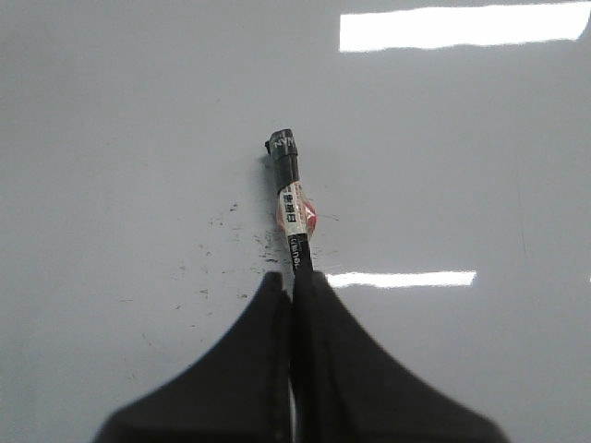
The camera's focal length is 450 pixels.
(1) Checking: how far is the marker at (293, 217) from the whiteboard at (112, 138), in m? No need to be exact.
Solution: roughly 0.16 m
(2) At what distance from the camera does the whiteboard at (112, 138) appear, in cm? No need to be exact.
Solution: roughly 36 cm
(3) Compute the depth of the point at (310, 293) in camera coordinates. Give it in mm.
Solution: roughly 108 mm
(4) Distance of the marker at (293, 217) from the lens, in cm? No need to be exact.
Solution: roughly 32 cm
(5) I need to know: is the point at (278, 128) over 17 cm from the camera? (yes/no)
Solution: yes
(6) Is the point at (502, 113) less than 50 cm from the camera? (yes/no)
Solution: yes
